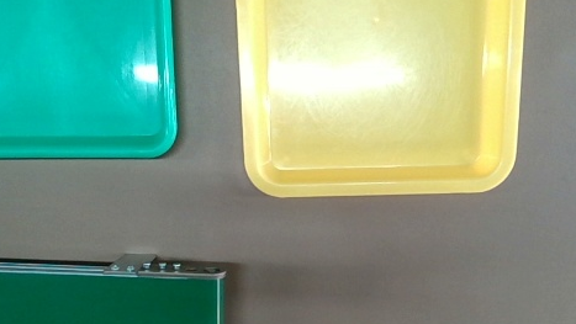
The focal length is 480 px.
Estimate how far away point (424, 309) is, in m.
0.522
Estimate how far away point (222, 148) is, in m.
0.491
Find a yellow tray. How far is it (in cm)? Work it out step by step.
Location: (381, 33)
Edge pixels: (241, 61), (521, 61)
Span in pixels = 521 - 241 = 280 px
Real span ≈ 26.4 cm
Depth = focal length × real span / span in pixels = 480 × 26.4 / 280 = 45.3 cm
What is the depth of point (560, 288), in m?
0.514
